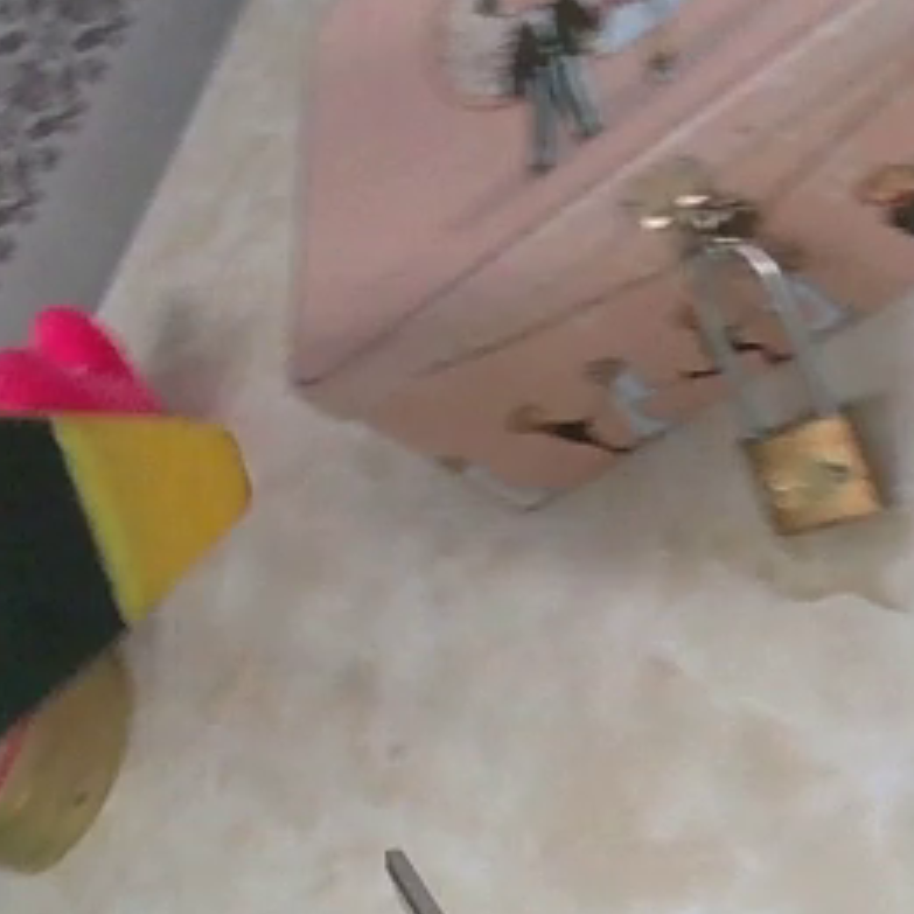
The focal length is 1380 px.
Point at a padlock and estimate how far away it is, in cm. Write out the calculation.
Location: (810, 464)
Edge pixels: (693, 191), (834, 523)
Apparent size = √((834 − 693)² + (523 − 191)²) = 361 px
True size ≈ 8.5 cm
Depth = focal length × true size ÷ apparent size = 1380 × 8.5 ÷ 361 = 32.5 cm
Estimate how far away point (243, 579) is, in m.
0.52
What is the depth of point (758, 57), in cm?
29.8
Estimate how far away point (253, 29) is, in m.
0.76
